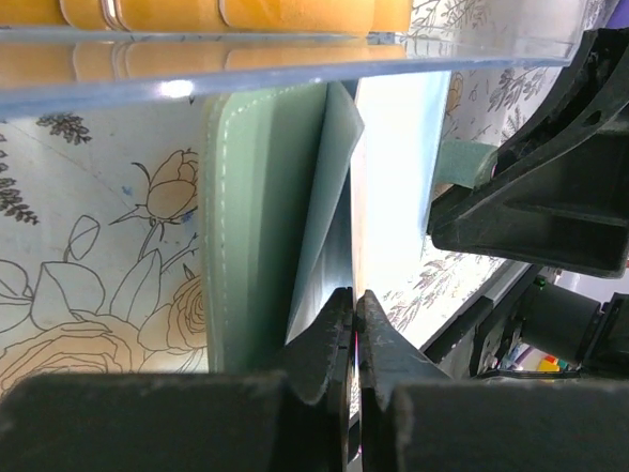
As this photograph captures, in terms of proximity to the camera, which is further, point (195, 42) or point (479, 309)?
point (479, 309)

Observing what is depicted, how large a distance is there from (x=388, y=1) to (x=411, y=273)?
13.0 centimetres

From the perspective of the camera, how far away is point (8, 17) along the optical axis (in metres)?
0.079

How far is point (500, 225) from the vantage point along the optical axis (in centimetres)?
19.4

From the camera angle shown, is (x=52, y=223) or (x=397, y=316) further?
(x=397, y=316)

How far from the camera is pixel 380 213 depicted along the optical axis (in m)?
0.176

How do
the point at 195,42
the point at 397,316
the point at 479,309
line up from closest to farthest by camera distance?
the point at 195,42 < the point at 397,316 < the point at 479,309

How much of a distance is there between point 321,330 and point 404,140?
8.9 cm

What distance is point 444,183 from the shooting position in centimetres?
20.9

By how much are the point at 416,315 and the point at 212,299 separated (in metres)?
0.158

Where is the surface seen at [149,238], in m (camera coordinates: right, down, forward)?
(-0.041, 0.001, 0.118)

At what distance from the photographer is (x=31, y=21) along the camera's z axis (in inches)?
3.19

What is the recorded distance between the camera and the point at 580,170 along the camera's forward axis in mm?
181

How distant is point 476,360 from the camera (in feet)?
1.190

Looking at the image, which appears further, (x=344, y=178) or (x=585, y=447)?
(x=344, y=178)

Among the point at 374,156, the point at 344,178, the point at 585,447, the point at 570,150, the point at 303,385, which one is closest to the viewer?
the point at 585,447

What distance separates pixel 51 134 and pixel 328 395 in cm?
7.4

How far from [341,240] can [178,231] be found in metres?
0.051

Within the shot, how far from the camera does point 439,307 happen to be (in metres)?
0.282

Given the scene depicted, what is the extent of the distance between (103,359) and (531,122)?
20.1cm

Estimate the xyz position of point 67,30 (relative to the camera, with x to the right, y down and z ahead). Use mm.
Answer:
(-44, -37, 87)

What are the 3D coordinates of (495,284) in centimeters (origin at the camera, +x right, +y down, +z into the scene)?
(15.0, 4.0, 36.7)

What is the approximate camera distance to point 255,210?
12.6cm
